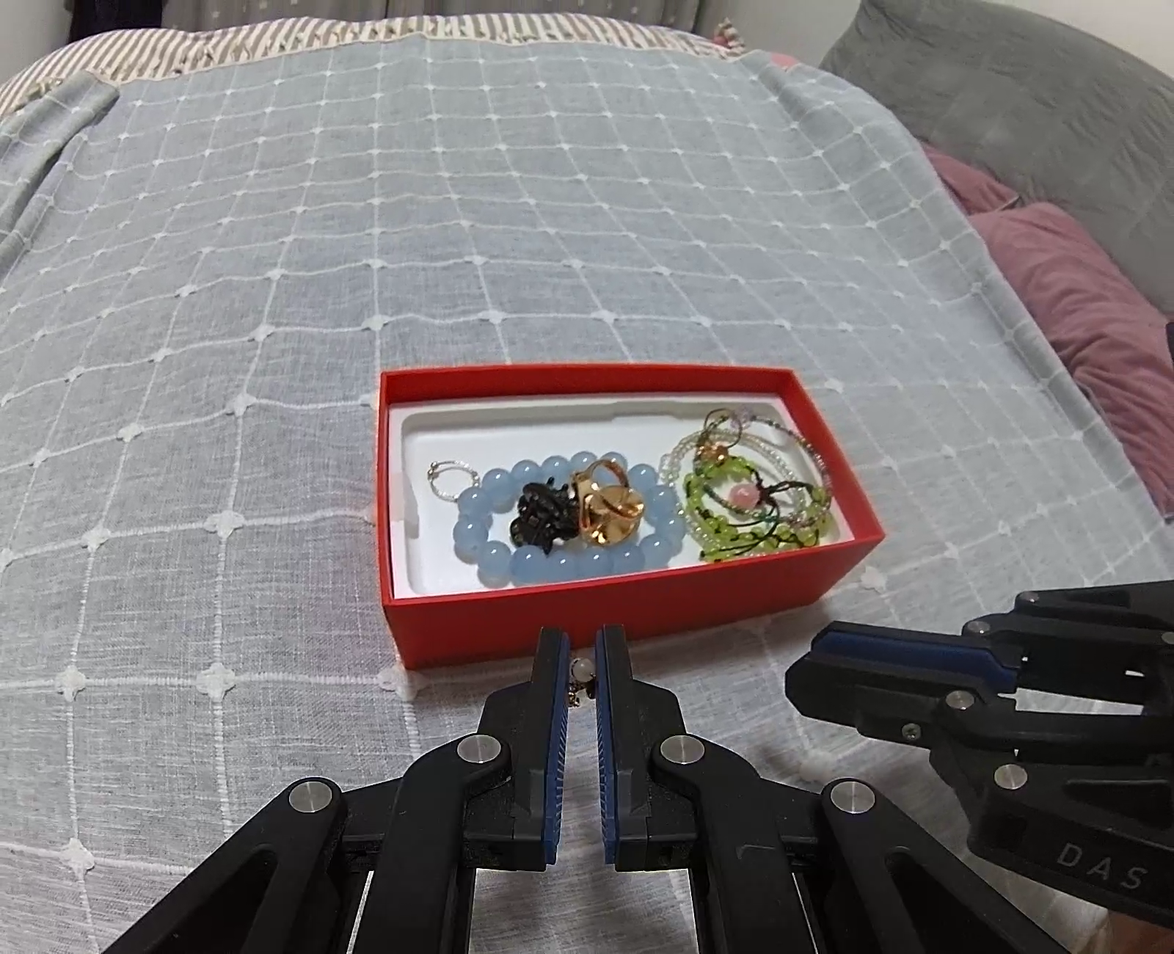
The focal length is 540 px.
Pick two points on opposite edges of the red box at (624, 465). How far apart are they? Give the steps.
Actual size ≈ 10.7 cm
Edge pixels: (618, 365), (637, 637)
Apparent size = sqrt((637 - 618)^2 + (637 - 365)^2) = 273 px
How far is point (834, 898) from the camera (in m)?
0.052
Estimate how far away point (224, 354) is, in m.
0.256
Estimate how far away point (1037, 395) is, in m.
0.410
